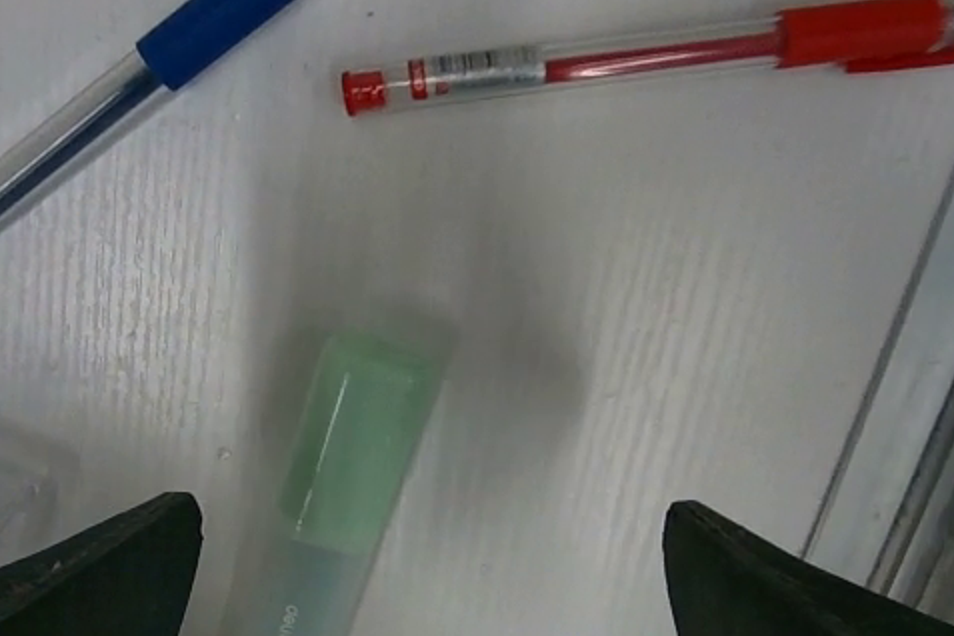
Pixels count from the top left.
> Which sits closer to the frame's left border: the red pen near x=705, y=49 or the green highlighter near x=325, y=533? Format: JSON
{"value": "the green highlighter"}
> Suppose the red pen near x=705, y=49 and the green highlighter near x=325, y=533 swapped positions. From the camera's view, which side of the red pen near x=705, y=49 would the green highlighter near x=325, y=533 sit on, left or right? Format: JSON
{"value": "right"}
